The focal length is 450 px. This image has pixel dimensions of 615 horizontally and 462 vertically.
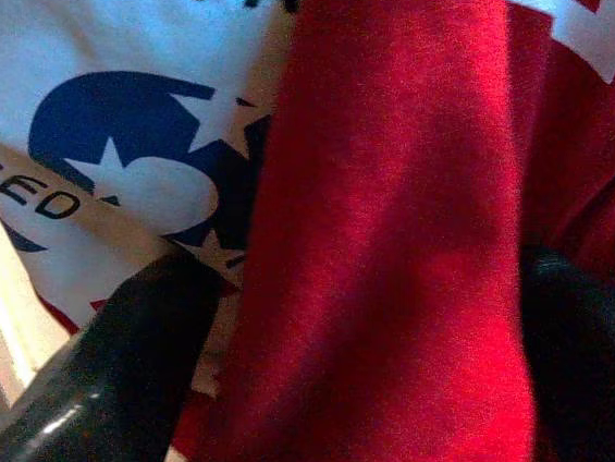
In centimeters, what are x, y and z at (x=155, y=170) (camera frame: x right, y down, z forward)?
(-2.6, -1.0, 7.5)

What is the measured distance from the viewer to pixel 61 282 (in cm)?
9.8

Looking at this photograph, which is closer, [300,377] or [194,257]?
[300,377]

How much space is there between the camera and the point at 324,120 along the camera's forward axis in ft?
0.19

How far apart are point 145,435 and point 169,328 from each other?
0.052ft

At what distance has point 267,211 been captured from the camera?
0.06 metres

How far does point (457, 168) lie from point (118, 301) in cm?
5.4

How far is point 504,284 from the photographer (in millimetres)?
62

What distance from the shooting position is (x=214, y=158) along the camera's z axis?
7.1 cm

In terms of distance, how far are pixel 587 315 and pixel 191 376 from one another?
0.07 metres

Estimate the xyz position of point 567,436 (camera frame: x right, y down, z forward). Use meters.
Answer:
(0.042, 0.033, 0.070)

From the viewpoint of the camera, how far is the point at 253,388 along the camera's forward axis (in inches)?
2.45

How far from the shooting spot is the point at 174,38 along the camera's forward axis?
65mm

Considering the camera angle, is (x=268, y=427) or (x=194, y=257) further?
(x=194, y=257)

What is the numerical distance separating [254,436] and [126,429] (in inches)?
0.69

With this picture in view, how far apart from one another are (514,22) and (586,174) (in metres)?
0.03

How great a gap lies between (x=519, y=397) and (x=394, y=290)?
24 millimetres

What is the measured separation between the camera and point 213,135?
2.73 inches

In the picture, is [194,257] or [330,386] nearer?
[330,386]

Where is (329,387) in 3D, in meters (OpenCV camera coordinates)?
(0.003, 0.022, 0.061)

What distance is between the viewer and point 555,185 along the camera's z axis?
0.08 meters
